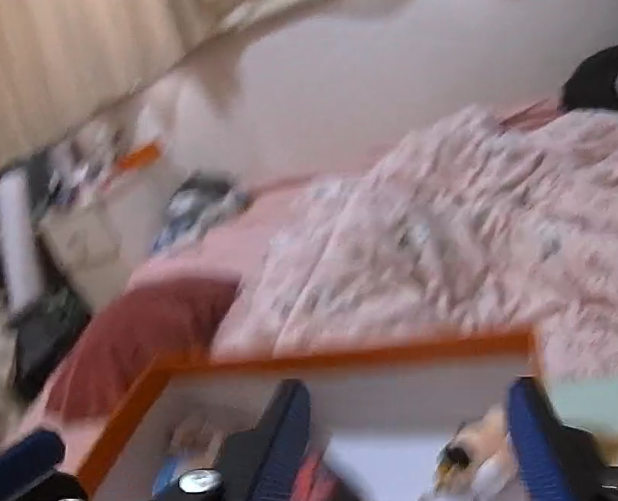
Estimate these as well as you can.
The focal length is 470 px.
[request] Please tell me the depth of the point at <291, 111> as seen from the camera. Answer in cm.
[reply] approx. 150.9 cm
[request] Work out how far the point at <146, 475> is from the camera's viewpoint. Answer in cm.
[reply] approx. 26.7 cm
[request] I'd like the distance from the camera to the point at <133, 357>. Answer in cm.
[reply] approx. 87.2 cm
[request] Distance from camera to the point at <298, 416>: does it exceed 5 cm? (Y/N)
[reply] Y
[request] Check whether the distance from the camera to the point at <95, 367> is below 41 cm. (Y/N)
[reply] N
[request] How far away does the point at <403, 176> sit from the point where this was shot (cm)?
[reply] approx. 100.9 cm
